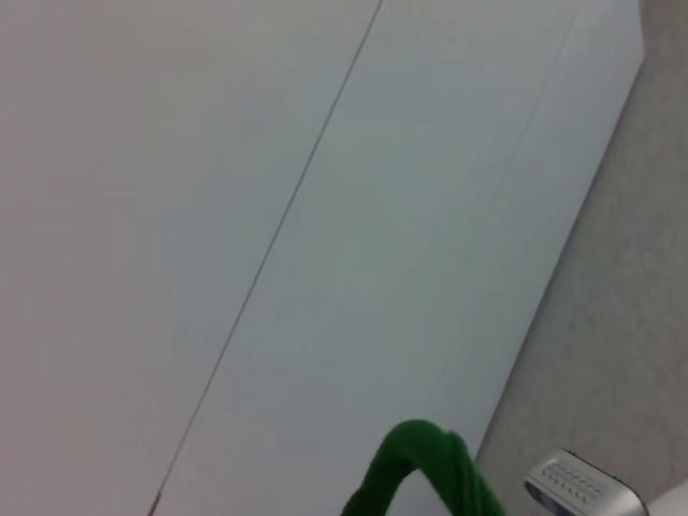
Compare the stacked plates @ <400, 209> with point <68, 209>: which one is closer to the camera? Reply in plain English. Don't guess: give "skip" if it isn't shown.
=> skip
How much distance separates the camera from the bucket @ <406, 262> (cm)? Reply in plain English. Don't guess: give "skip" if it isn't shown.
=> skip
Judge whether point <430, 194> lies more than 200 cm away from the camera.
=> no
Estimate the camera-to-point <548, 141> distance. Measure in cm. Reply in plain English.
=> 91.4 cm from the camera.
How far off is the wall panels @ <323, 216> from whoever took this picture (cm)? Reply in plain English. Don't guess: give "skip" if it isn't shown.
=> 54.5 cm from the camera.
